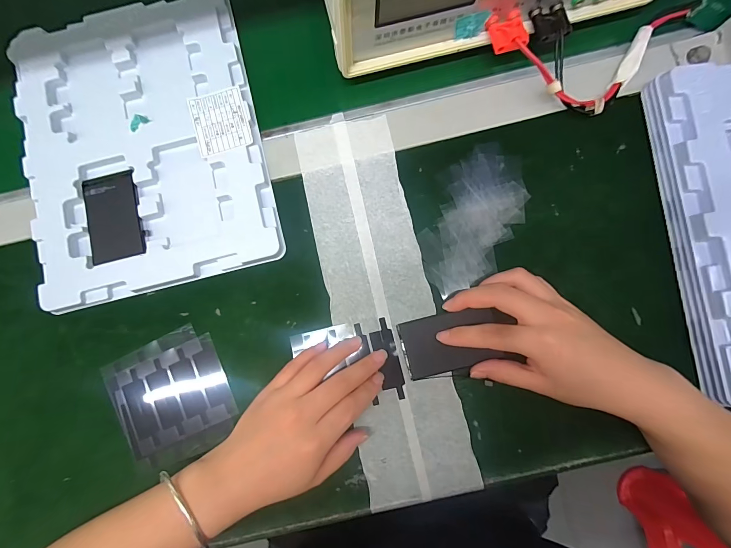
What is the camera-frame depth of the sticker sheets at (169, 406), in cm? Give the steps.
Edges: (149, 342), (196, 456)
Physical size across the line of sight ≈ 10.7 cm
Size in the image = √((196 − 149)² + (456 − 342)²) = 123 px
Focal length ≈ 340 px
Distance from the camera = focal length × physical size / size in the image = 340 × 10.7 / 123 = 29.6 cm
